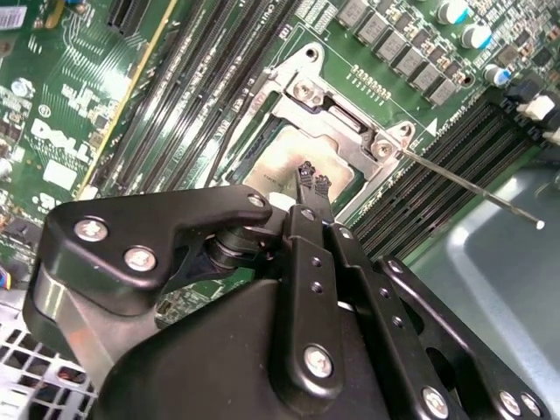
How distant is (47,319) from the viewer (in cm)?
7.5

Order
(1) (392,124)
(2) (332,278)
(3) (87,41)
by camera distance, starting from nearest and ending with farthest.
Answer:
(2) (332,278), (3) (87,41), (1) (392,124)

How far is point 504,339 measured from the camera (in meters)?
0.14

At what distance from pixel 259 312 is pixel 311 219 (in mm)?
54

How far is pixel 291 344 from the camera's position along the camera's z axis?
0.07 m

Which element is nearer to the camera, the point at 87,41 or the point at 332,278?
the point at 332,278

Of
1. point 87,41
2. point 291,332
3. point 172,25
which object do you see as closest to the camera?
point 291,332

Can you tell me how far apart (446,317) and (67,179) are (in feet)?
0.57

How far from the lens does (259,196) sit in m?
0.12

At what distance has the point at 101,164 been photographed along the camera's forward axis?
149mm

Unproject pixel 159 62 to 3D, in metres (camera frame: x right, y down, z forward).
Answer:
(-0.047, -0.057, 0.136)

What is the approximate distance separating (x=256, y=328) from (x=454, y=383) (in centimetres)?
6.1

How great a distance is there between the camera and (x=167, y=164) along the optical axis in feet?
0.54

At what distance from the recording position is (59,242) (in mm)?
66

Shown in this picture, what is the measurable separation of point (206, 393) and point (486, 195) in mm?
108

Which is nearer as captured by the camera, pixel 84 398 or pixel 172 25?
pixel 172 25

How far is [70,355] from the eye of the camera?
76 millimetres

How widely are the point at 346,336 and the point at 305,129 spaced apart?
0.09 m

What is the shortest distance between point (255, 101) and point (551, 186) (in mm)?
144

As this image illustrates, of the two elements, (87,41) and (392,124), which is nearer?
(87,41)

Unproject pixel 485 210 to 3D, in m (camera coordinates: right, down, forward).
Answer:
(0.110, 0.002, 0.183)

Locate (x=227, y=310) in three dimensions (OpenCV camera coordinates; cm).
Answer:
(-1.1, 2.2, 7.4)

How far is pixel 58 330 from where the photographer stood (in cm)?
7.5
